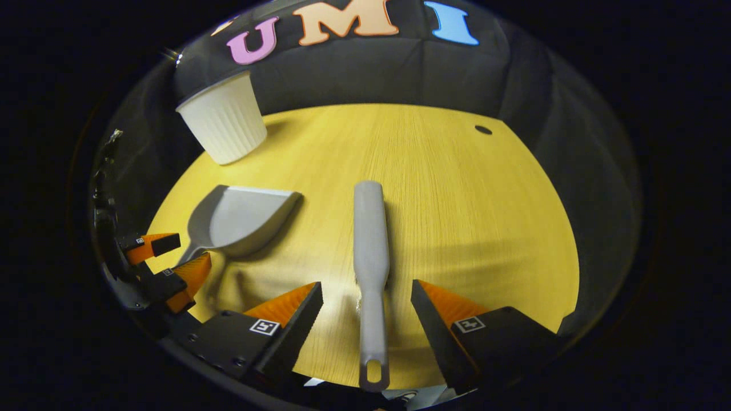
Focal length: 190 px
Camera distance of the spot at pixel (444, 281) (cm)? Answer in a sentence. Relative to the camera, the spot at pixel (444, 281) sits at a depth of 17.2 cm.
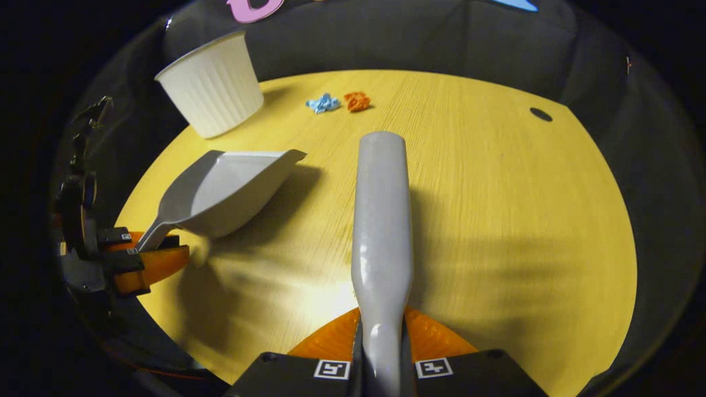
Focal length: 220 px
Camera distance of the spot at pixel (217, 127) (cm)? Answer in a sentence. Relative to the camera, the spot at pixel (217, 127) sits at a depth of 41.9 cm.
